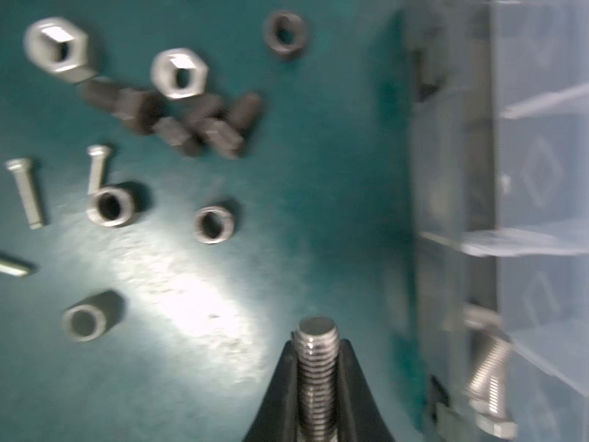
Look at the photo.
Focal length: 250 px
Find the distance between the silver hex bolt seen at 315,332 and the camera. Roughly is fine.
7 centimeters
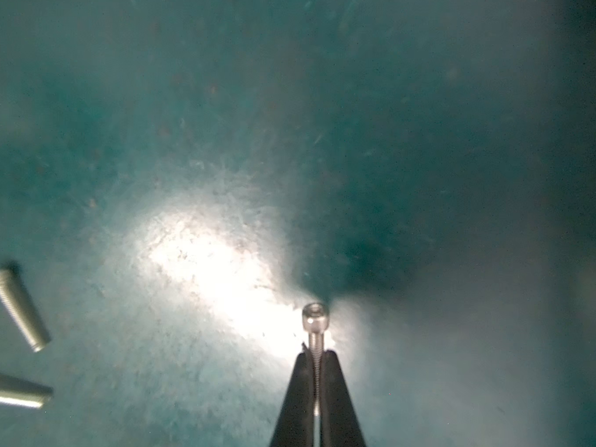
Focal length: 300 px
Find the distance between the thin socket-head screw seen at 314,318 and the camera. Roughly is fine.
11 centimeters
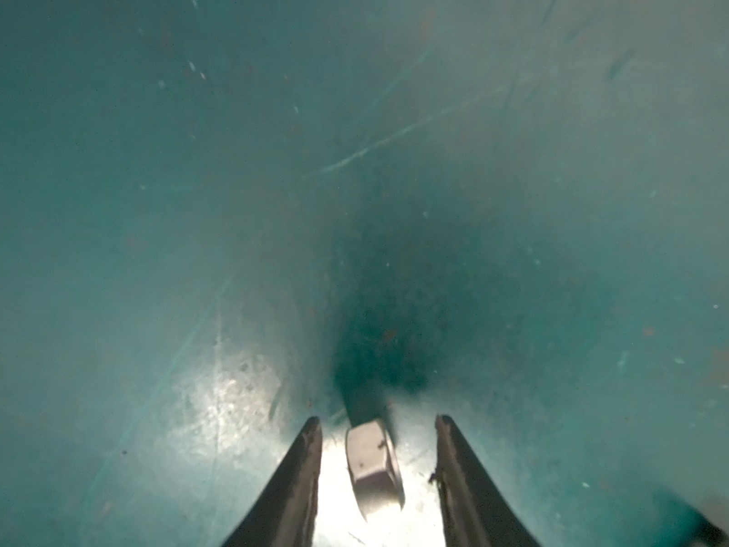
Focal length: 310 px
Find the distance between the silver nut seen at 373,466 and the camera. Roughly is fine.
9 centimeters
